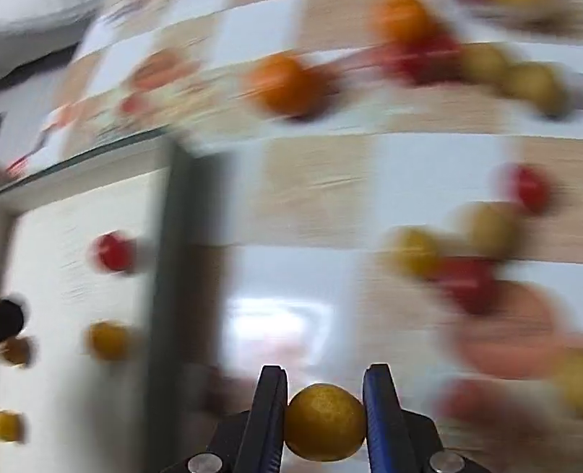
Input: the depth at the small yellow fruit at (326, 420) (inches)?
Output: 4.1 inches
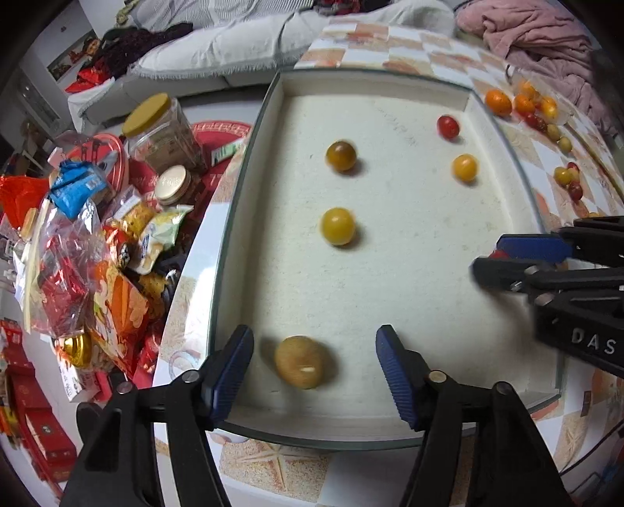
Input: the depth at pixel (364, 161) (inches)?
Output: 6.7 inches
